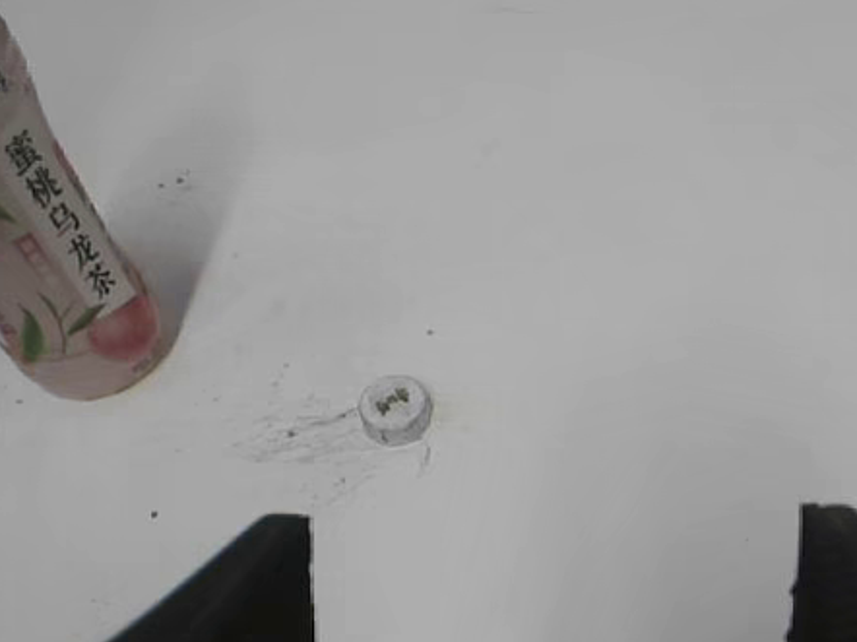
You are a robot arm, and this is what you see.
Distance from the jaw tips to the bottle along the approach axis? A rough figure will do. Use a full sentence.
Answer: The along-axis distance from the fingertips to the bottle works out to 25 centimetres.
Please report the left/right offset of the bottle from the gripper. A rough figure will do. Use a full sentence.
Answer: To be in line with the bottle, the fingertips should slide 19 centimetres to the left.
